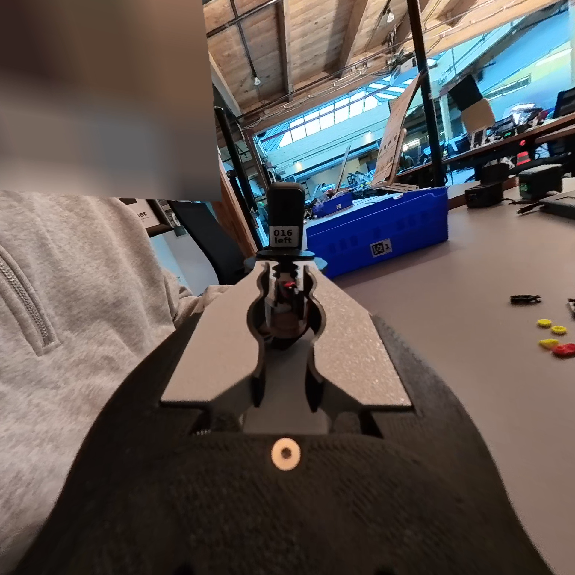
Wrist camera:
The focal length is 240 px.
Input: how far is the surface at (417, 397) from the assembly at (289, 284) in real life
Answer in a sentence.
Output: From the assembly at (289, 284) to the surface at (417, 397) it is 11.8 cm.
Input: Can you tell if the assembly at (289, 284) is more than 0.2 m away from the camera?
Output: no
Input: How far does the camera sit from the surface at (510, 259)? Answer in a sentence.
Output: In camera coordinates, the surface at (510, 259) has a depth of 33.0 cm.
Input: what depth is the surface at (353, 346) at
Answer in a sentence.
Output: The surface at (353, 346) has a depth from the camera of 8.0 cm.
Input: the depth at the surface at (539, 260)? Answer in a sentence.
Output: Seen from the camera, the surface at (539, 260) lies at a depth of 30.3 cm.
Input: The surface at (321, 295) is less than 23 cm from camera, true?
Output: yes
